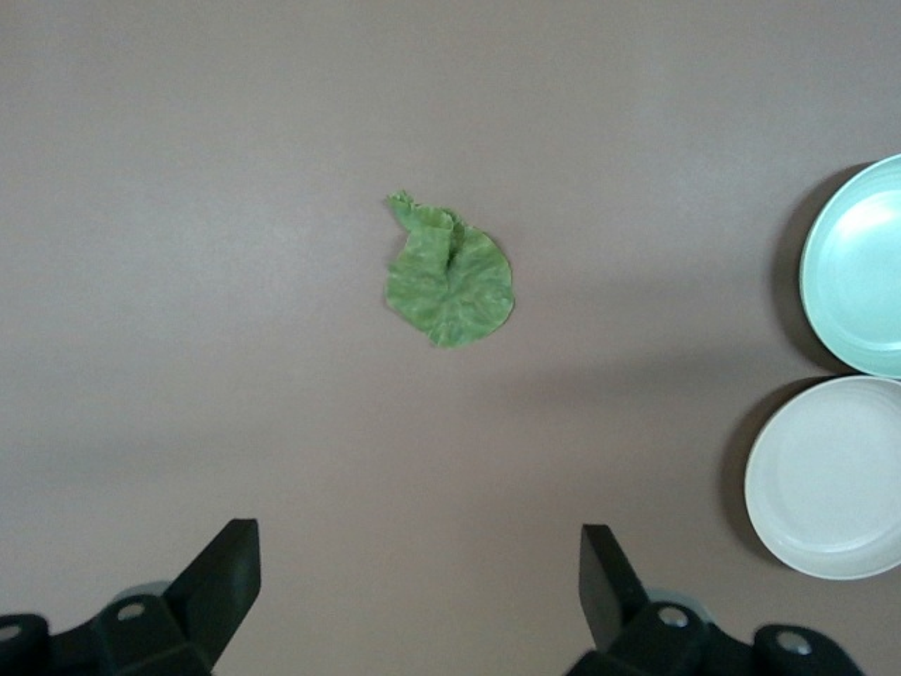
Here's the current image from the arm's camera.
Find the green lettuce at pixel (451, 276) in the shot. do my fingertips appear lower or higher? In the shot, the fingertips appear lower than the green lettuce at pixel (451, 276).
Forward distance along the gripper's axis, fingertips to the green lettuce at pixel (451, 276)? About 333 mm, forward only.
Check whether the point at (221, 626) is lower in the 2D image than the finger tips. Yes.
